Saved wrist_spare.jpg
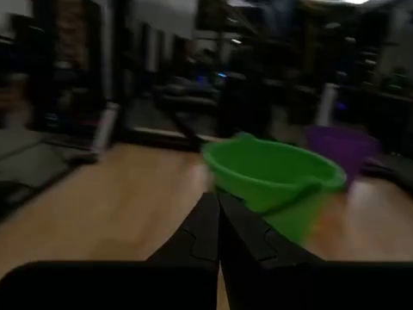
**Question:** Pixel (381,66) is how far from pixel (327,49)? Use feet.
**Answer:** roughly 3.0 ft

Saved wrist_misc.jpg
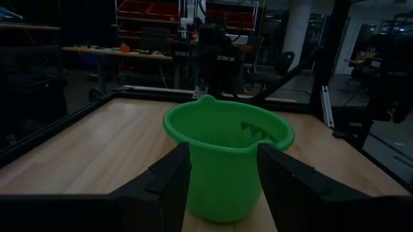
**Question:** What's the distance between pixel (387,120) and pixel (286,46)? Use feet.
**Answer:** roughly 14.8 ft

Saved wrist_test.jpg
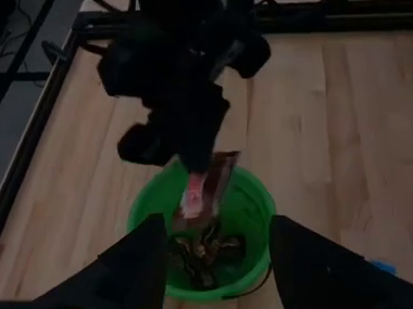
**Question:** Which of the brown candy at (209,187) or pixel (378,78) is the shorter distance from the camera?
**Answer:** the brown candy at (209,187)

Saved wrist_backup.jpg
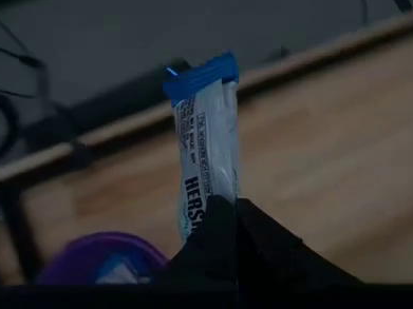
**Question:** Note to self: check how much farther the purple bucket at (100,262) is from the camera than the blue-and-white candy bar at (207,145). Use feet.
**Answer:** roughly 1.0 ft

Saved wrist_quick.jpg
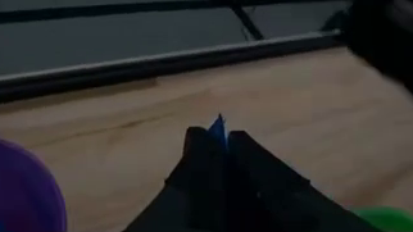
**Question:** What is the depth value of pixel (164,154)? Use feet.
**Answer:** roughly 1.7 ft

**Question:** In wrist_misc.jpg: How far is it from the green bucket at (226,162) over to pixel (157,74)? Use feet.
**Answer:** roughly 11.5 ft

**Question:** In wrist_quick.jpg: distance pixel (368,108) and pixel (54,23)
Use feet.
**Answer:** roughly 4.8 ft

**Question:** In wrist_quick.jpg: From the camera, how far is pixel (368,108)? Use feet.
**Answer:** roughly 2.4 ft

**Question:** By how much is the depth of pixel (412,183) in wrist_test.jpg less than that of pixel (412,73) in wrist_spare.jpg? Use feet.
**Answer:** 13.4 ft

